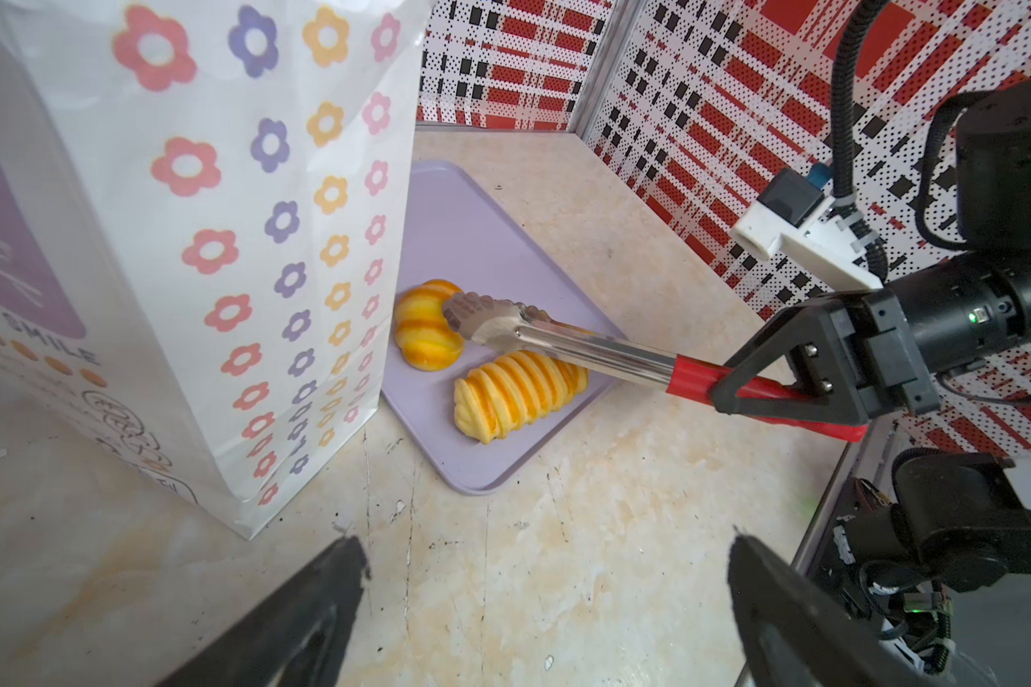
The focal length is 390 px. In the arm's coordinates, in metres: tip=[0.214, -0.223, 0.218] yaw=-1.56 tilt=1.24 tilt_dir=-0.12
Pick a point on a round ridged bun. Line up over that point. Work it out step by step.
Round ridged bun: at (427, 332)
Going straight down, the gripper lands at: (422, 660)
Gap right in the picture ≈ -0.045 m
Gap up in the picture ≈ 0.204 m
Picture right, in the arm's axes = (cos(yaw), sin(yaw)) = (cos(-1.56), sin(-1.56)) = (0.011, -1.000)
Picture up, in the arm's axes = (-sin(yaw), cos(yaw)) = (1.000, 0.011)
Move = gap right × picture right + gap up × picture up = -0.045 × (0.011, -1.000) + 0.204 × (1.000, 0.011) = (0.204, 0.047) m
Target = tip + move = (0.214, -0.223) + (0.204, 0.047) = (0.418, -0.176) m
Distance to move = √(0.204² + 0.047²) = 0.209 m
Lined up to begin with (within 0.02 m)? 0.209 ≥ 0.02, so no
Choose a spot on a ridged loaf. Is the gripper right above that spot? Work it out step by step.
Ridged loaf: at (518, 393)
Going straight down, the gripper lands at: (422, 660)
Gap right in the picture ≈ 0.038 m
Gap up in the picture ≈ 0.164 m
Picture right, in the arm's axes = (cos(yaw), sin(yaw)) = (cos(-1.56), sin(-1.56)) = (0.011, -1.000)
Picture up, in the arm's axes = (-sin(yaw), cos(yaw)) = (1.000, 0.011)
Move = gap right × picture right + gap up × picture up = 0.038 × (0.011, -1.000) + 0.164 × (1.000, 0.011) = (0.164, -0.036) m
Target = tip + move = (0.214, -0.223) + (0.164, -0.036) = (0.378, -0.259) m
Distance to move = √(0.164² + (-0.036)²) = 0.168 m
Lined up (within 0.02 m)? 0.168 ≥ 0.02, so no
